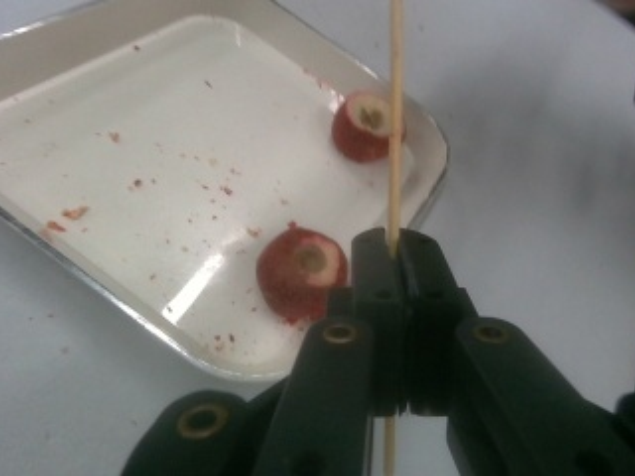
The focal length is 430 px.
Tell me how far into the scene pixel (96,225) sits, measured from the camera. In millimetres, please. Roughly 145 mm from the viewpoint.
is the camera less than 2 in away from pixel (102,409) No
